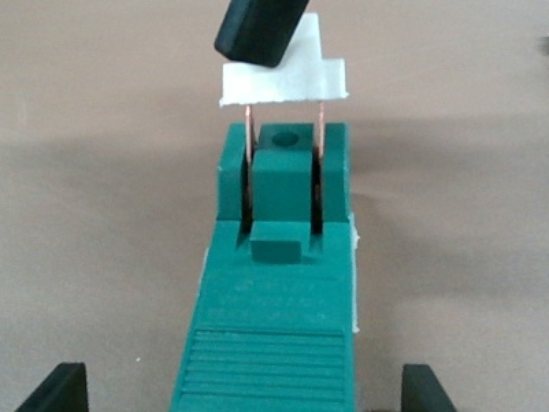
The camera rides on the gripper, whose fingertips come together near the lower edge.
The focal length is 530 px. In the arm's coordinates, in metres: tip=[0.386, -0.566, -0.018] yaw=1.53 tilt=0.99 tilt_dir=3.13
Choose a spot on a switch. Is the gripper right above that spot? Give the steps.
Switch: pixel (270, 333)
Where the gripper would land: (243, 395)
Error right in the picture ≈ 0.011 m
Error up in the picture ≈ -0.006 m, ignoring height (the point only appears above the landing spot because of the viewpoint)
Picture right, in the arm's axes = (cos(yaw), sin(yaw)) = (cos(1.53), sin(1.53)) = (0.041, 0.999)
Picture up, in the arm's axes = (-sin(yaw), cos(yaw)) = (-0.999, 0.041)
Move = error right × picture right + error up × picture up = 0.011 × (0.041, 0.999) + (-0.006) × (-0.999, 0.041) = (0.006, 0.011) m
New position = tip + move = (0.386, -0.566) + (0.006, 0.011) = (0.392, -0.555) m
Length of the move = √(0.006² + 0.011²) = 0.013 m
Lined up (within 0.02 m)? 0.013 < 0.02, so yes
